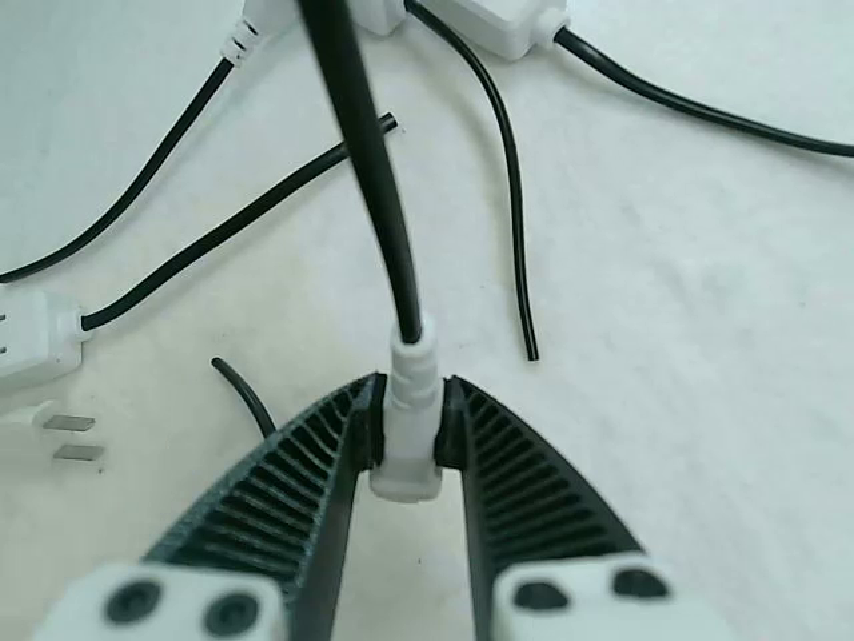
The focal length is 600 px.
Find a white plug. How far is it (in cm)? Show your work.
Pixel: (407, 434)
Opposite edges: (383, 406), (440, 408)
Apparent size = √((440 - 383)² + (408 - 406)²) = 57 px
Actual size ≈ 1.2 cm
Distance from the camera = focal length × actual size / apparent size = 600 × 1.2 / 57 = 12.6 cm
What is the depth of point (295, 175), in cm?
21.1
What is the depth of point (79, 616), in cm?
7.0
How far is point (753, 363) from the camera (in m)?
0.17
